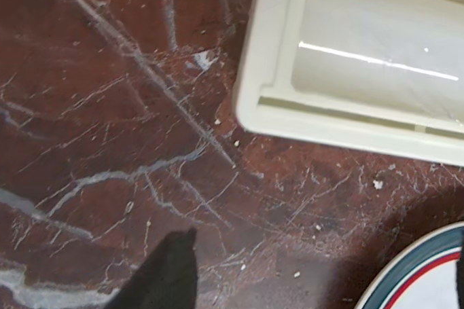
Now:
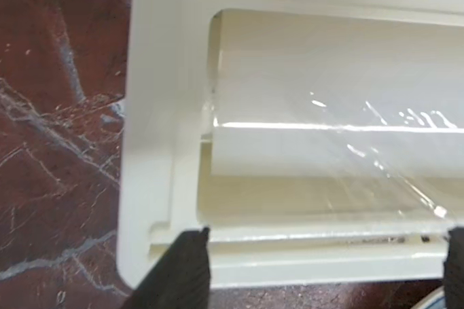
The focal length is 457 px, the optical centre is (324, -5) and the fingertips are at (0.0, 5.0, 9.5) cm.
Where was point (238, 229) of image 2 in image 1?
[314, 97]
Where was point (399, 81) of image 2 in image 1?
[419, 24]
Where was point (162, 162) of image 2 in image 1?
[273, 45]
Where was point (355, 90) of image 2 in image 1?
[391, 25]
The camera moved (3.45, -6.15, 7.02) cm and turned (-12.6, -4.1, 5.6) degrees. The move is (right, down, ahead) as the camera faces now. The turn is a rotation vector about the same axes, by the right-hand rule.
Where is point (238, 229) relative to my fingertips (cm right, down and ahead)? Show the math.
In image 1: (314, 97)
Lens distortion: small
With the camera's turn undone = (314, 97) rotated by (12.6, 4.1, -5.6) degrees = (352, -6)
Parallax in y = -6 - 229 = -235 px
Pixels from centre = -6 - (-5) = -1 px
Depth = (focal length * move down - pixels from centre * move ahead) / parallax = (457 * (-6.15) - (-1) * 7.02) / (-235) = (-2810.55 - (-7.02)) / (-235) = -2803.53 / (-235) = 11.9 cm
Right of the camera: about -2.2 cm
Down from the camera: about 5.7 cm
Offset = (right, down, depth) - fingertips = (-2.2, 5.7, 11.9) - (0.0, 5.0, 9.5) = (-2.2, 0.7, 2.4) cm
If I closed now, would that point be between the fingertips? no
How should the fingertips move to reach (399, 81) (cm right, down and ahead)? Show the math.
In image 1: (419, 24)
Lens distortion: small
With the camera's turn undone = (419, 24) rotated by (12.6, 4.1, -5.6) degrees = (453, -89)
Parallax in y = -89 - 81 = -170 px
Pixels from centre = -89 - (-5) = -84 px
Depth = (focal length * move down - pixels from centre * move ahead) / parallax = (457 * (-6.15) - (-84) * 7.02) / (-170) = (-2810.55 - (-589.68)) / (-170) = -2220.87 / (-170) = 13.1 cm
Right of the camera: about 2.1 cm
Down from the camera: about 2.3 cm
Offset = (right, down, depth) - fingertips = (2.1, 2.3, 13.1) - (0.0, 5.0, 9.5) = (2.1, -2.7, 3.6) cm
If I closed now, would that point be between the fingertips? no
